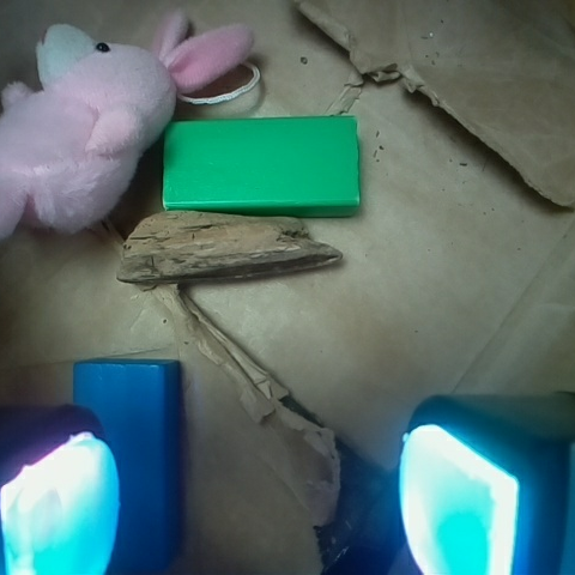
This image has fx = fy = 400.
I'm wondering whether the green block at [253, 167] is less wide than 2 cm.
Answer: No.
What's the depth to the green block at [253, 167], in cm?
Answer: 12.8 cm.
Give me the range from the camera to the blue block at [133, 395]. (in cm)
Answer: 11.9 cm.
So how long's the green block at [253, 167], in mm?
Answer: 63 mm.
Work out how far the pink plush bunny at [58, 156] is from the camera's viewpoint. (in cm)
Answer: 10.5 cm.
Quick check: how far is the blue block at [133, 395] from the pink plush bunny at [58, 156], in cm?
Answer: 7.2 cm.
